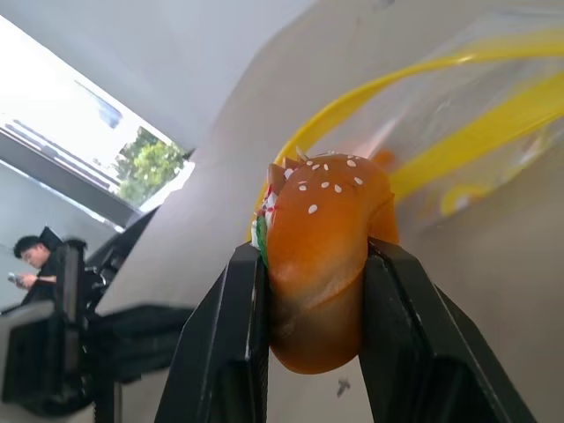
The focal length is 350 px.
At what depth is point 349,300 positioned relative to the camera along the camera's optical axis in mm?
72

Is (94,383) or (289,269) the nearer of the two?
(289,269)

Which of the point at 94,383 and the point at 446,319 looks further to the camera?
the point at 94,383

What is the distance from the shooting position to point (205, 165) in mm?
569

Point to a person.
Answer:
(35, 260)

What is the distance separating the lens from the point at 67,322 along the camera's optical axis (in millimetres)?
162

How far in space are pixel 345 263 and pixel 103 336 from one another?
143mm

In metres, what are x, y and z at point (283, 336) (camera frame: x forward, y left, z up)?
(0.075, -0.001, -0.027)

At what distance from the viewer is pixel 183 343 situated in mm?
61

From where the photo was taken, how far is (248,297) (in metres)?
0.065

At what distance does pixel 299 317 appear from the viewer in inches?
2.84

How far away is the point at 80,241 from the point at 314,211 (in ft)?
0.577

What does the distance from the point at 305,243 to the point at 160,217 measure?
1.898ft

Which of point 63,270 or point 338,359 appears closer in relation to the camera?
point 338,359

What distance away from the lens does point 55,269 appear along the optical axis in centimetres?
18.4

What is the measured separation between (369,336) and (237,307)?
0.029m

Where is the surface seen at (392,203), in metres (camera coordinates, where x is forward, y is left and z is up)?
(0.095, -0.032, 0.002)

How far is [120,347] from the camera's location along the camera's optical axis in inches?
6.51
